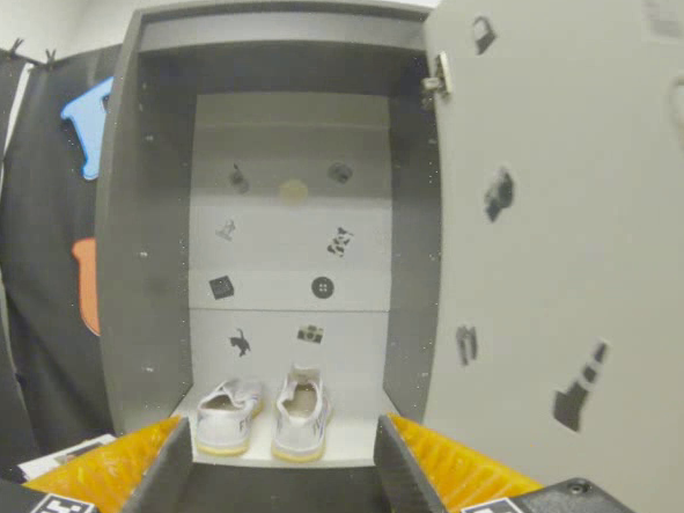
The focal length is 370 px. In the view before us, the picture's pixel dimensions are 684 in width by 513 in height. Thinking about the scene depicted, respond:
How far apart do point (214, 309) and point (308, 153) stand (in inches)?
13.96

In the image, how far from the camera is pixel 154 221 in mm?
454

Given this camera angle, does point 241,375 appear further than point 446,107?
Yes

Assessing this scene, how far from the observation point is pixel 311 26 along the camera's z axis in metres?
0.389

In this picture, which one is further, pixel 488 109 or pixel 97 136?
pixel 97 136

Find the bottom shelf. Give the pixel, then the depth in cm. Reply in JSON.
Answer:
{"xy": [340, 451], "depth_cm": 40.2}

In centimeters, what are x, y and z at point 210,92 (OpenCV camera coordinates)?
(-22.9, -35.4, 59.5)

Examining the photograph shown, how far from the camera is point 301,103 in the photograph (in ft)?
2.102

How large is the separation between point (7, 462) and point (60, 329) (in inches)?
21.93

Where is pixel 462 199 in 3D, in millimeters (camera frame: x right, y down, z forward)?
(123, -66, 362)

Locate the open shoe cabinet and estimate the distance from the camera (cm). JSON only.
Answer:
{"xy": [144, 236], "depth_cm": 42.2}

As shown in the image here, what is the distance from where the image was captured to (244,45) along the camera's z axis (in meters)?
0.394

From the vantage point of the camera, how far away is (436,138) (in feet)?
1.371

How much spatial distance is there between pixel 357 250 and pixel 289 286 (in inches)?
5.29

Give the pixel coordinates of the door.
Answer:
(607, 248)

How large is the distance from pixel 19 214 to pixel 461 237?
107.3 centimetres

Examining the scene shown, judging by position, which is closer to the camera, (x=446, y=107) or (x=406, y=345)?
(x=446, y=107)

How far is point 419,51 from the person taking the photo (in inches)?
16.39

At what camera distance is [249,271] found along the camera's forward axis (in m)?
0.616

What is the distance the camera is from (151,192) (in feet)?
1.449
